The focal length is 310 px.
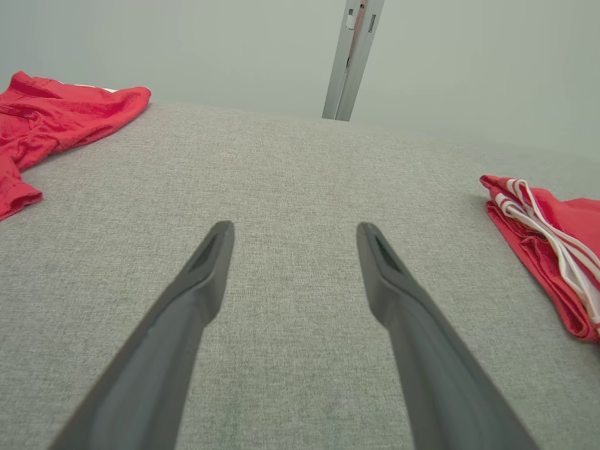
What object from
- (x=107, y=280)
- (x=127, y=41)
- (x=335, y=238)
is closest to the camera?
(x=107, y=280)

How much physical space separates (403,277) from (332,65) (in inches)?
28.90

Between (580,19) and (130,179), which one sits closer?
(130,179)

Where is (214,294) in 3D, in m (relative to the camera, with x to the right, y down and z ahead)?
(-0.023, 0.019, 0.081)

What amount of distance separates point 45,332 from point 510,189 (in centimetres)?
37.4

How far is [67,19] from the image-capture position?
1.912 feet

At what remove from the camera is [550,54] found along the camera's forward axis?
0.730m

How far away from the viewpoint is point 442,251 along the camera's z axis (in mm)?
260

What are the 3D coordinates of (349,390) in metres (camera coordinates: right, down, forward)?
(0.028, 0.093, 0.174)

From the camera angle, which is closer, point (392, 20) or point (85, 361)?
point (85, 361)

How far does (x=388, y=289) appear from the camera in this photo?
0.261 feet

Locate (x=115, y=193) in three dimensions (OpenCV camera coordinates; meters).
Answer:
(-0.154, -0.027, 0.243)

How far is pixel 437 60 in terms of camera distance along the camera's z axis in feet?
2.348

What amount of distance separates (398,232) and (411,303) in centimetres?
20.1

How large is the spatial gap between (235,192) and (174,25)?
22.42 inches

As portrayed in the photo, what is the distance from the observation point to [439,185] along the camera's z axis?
1.116 ft

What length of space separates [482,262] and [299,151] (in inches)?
8.34

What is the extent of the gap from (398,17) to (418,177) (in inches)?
20.19

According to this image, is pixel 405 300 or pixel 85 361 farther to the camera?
pixel 85 361

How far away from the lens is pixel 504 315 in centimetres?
22.6

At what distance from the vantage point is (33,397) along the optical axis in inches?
5.49

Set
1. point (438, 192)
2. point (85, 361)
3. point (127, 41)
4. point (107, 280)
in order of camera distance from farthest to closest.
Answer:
1. point (127, 41)
2. point (438, 192)
3. point (107, 280)
4. point (85, 361)

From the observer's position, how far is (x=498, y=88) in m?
0.771
